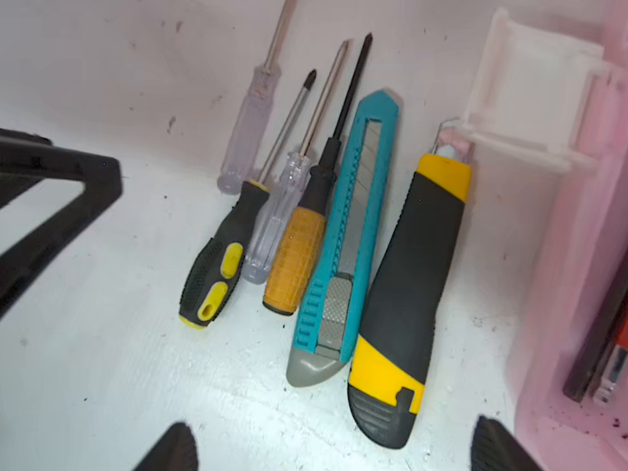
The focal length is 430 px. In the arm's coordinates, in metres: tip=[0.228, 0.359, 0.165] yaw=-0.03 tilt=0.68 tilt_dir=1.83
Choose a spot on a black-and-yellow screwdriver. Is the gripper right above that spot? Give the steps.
Black-and-yellow screwdriver: at (211, 283)
Spot straight below the gripper: (383, 350)
Error right in the image ≈ -0.093 m
Error up in the image ≈ 0.032 m
Image right, in the arm's axes = (cos(yaw), sin(yaw)) = (cos(-0.03), sin(-0.03)) = (1.000, -0.030)
Image up, in the arm's axes = (-sin(yaw), cos(yaw)) = (0.030, 1.000)
Move = error right × image right + error up × image up = -0.093 × (1.000, -0.030) + 0.032 × (0.030, 1.000) = (-0.092, 0.035) m
New position = tip + move = (0.228, 0.359) + (-0.092, 0.035) = (0.136, 0.394) m
Length of the move = √((-0.092)² + 0.035²) = 0.098 m
Lined up (within 0.02 m)? 0.098 ≥ 0.02, so no
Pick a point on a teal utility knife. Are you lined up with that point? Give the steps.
Teal utility knife: at (327, 323)
Spot straight below the gripper: (383, 350)
Error right in the image ≈ -0.029 m
Error up in the image ≈ 0.011 m
Image right, in the arm's axes = (cos(yaw), sin(yaw)) = (cos(-0.03), sin(-0.03)) = (1.000, -0.030)
Image up, in the arm's axes = (-sin(yaw), cos(yaw)) = (0.030, 1.000)
Move = error right × image right + error up × image up = -0.029 × (1.000, -0.030) + 0.011 × (0.030, 1.000) = (-0.029, 0.012) m
New position = tip + move = (0.228, 0.359) + (-0.029, 0.012) = (0.199, 0.371) m
Length of the move = √((-0.029)² + 0.012²) = 0.031 m
Lined up (within 0.02 m)? 0.031 ≥ 0.02, so no
